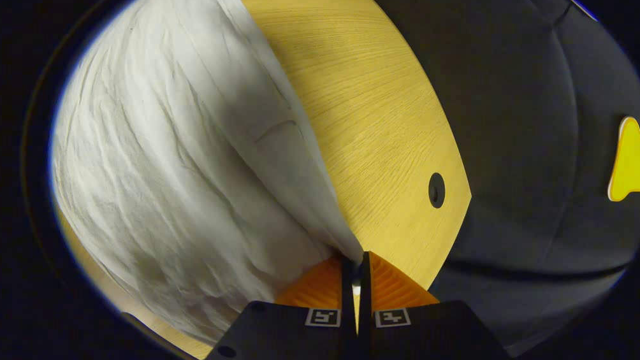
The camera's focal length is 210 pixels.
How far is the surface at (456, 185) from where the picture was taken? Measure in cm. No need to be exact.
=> approx. 30 cm
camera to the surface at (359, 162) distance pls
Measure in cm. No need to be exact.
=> approx. 18 cm
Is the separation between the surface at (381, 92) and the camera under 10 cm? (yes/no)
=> no
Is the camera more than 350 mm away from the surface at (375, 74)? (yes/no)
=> no
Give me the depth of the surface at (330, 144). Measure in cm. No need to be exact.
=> approx. 16 cm
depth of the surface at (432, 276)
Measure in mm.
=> approx. 253 mm
